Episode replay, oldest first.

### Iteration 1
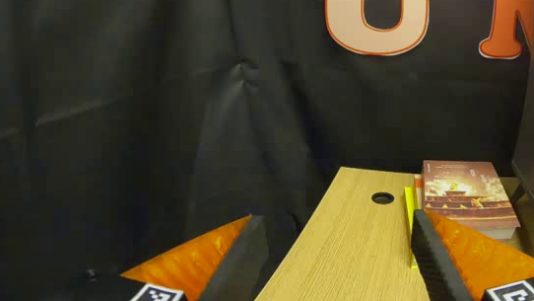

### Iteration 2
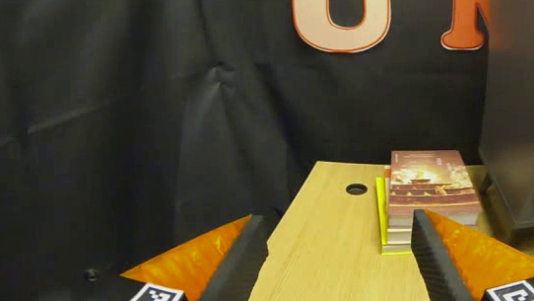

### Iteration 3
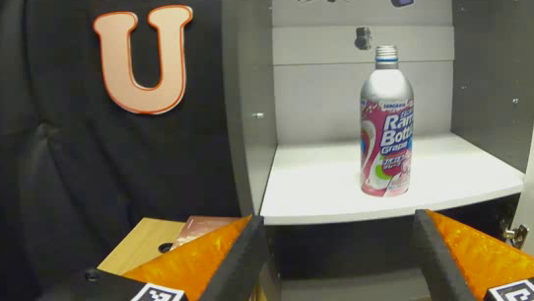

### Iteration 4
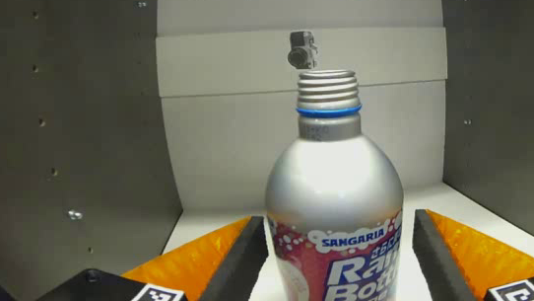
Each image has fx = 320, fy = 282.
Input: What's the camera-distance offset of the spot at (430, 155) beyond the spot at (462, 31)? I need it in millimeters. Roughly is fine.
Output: 98
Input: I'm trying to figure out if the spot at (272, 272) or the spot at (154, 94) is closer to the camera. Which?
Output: spot at (272, 272)
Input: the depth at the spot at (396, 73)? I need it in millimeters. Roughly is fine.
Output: 352
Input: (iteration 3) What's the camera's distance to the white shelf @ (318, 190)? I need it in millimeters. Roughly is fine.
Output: 420
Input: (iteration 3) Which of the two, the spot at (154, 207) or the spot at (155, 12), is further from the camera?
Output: spot at (154, 207)
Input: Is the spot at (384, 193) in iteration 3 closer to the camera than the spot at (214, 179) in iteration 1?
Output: yes
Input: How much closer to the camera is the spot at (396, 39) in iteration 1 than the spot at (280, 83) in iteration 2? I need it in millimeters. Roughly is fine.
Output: 255
